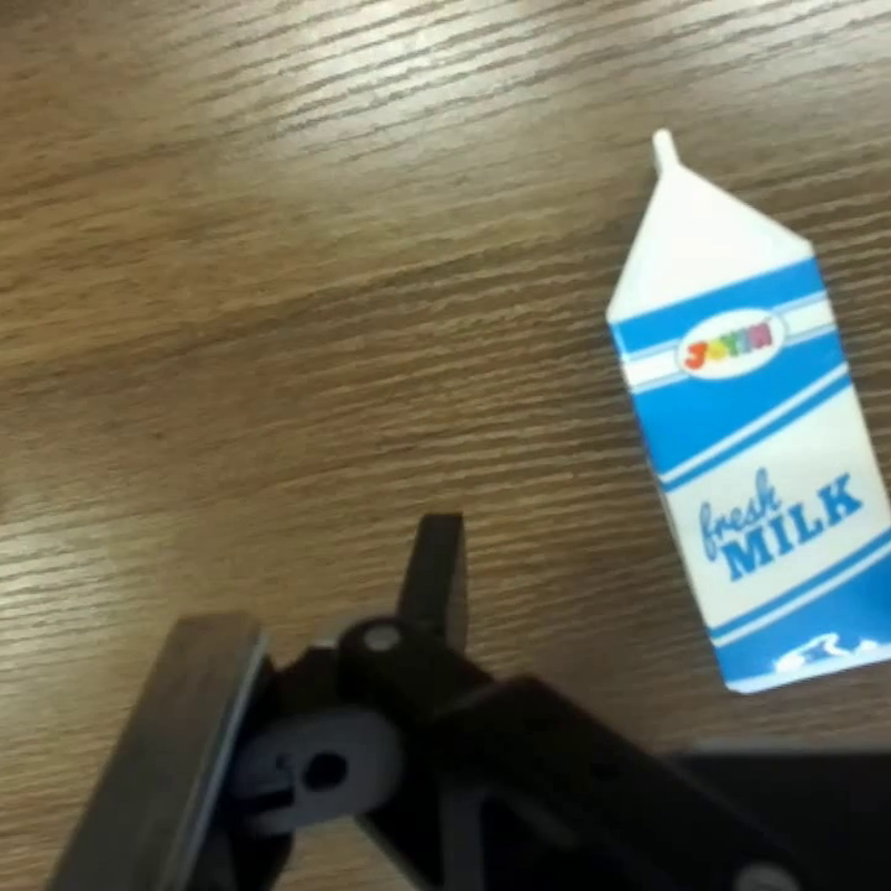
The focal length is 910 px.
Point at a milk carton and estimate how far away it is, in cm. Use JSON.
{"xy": [720, 313], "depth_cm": 16.4}
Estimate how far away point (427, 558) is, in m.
0.136
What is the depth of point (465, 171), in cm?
21.3
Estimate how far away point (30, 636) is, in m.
0.247
